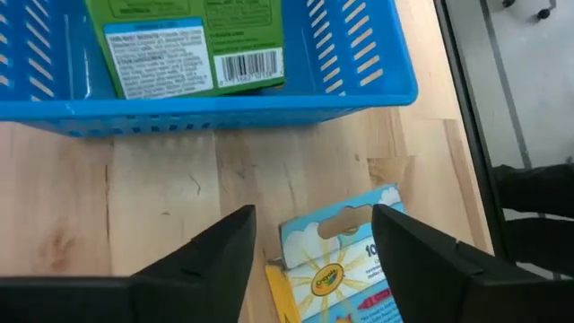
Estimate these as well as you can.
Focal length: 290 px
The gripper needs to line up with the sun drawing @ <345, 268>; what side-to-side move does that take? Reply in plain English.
To line the gripper up with the sun drawing @ <345, 268>, it needs to move 1.4 centimeters to the right.
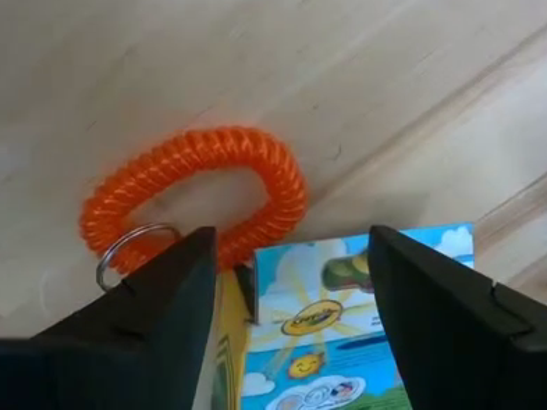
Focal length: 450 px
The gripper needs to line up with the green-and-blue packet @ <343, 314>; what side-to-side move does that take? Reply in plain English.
To line the gripper up with the green-and-blue packet @ <343, 314>, it needs to move 1.5 centimeters to the right.
